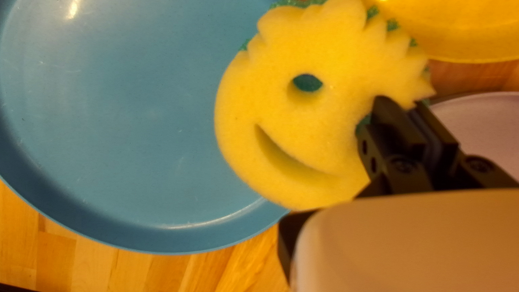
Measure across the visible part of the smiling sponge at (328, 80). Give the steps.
Physical size ~ 9.4 cm
Edges: (251, 187), (377, 14)
Apparent size = sqrt((377 - 251)**2 + (187 - 14)**2) = 214 px
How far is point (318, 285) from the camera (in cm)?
6.4
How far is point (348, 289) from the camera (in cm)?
6.2
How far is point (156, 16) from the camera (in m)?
0.221
